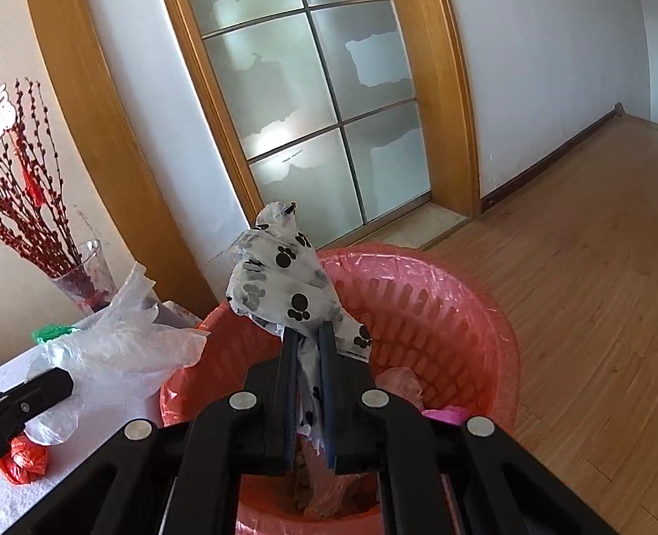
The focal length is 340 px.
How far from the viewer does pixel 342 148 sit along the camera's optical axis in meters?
1.387

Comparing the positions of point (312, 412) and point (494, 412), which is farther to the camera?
point (494, 412)

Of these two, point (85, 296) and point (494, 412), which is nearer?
point (494, 412)

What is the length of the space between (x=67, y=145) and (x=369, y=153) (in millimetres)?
1196

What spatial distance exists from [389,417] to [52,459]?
353 millimetres

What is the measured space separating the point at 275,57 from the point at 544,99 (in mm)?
1521

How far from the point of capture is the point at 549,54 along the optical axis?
54.11 inches

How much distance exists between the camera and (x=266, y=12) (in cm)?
97.8

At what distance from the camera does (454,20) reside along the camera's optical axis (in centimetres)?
101.4

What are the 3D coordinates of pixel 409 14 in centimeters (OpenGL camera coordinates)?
(36.3, 106.5, -112.2)

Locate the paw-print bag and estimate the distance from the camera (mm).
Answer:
[281, 276], 128 mm

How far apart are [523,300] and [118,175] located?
134.5 cm

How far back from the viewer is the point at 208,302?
1.038 meters

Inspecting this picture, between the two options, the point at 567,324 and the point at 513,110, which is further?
the point at 513,110

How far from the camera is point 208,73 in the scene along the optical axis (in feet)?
2.463

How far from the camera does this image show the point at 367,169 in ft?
4.884

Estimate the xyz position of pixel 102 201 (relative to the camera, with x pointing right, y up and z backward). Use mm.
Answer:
(-604, 172, -752)

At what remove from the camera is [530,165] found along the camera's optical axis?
1643 millimetres
